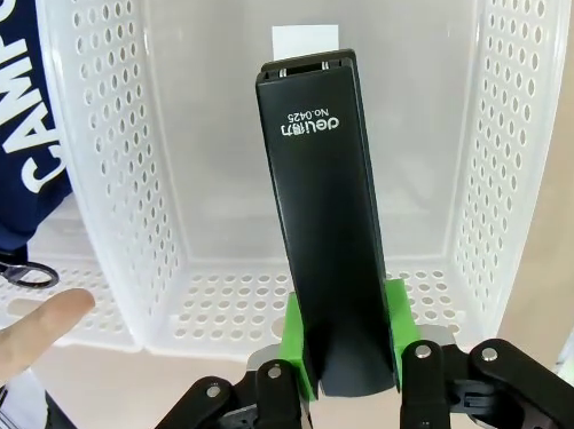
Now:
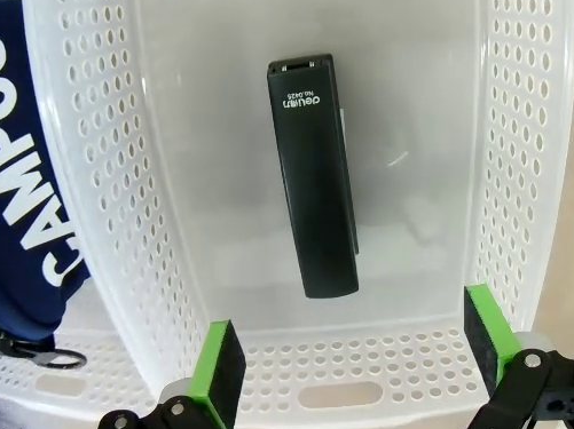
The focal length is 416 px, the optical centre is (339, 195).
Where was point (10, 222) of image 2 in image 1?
out of view
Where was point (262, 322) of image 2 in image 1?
[242, 249]
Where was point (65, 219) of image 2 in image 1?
[51, 127]
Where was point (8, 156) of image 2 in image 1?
[0, 59]
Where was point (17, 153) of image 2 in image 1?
[9, 58]
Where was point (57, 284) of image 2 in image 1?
[35, 190]
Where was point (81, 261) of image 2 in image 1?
[62, 172]
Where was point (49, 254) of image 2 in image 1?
[30, 159]
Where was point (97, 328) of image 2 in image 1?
[76, 253]
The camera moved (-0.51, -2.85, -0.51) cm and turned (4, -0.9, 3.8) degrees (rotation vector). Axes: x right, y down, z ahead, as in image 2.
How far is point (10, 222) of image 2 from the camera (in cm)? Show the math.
In image 1: out of view, so can't triangulate
Depth ≈ 17.7 cm
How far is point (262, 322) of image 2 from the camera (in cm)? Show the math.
In image 1: (242, 249)
Lens distortion: too large to triangulate
Depth ≈ 28.0 cm
